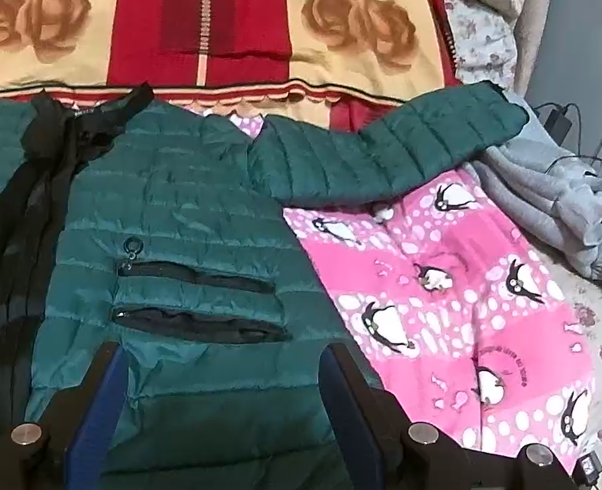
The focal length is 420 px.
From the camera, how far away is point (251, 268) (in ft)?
1.031

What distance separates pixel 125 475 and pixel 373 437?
5.68 inches

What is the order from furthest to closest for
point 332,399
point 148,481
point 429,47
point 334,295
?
point 429,47 > point 334,295 > point 148,481 > point 332,399

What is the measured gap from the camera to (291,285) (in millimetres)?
311

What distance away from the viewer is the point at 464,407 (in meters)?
0.311

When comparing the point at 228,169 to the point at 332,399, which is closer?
the point at 332,399

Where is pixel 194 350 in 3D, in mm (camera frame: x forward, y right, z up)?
(237, -62, -63)

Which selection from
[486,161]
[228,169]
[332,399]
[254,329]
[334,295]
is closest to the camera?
[332,399]

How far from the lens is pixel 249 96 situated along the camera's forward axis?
1.958 ft

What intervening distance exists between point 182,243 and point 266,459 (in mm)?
182

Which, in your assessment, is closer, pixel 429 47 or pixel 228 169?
pixel 228 169

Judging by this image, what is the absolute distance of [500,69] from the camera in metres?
0.779

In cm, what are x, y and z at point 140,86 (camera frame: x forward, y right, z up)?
(54.0, -22.4, 23.3)

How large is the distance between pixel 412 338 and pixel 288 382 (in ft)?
0.543

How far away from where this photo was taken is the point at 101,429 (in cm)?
8.1

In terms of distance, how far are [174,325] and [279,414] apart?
0.092 meters

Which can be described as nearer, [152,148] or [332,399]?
[332,399]

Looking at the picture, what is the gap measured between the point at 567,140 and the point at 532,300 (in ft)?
2.068

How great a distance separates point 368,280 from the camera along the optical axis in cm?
39.2

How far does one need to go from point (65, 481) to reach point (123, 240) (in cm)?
25.2

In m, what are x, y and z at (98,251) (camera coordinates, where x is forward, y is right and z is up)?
(0.270, -0.142, -0.005)

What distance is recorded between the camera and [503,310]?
0.361 metres

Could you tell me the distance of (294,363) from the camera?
0.238m
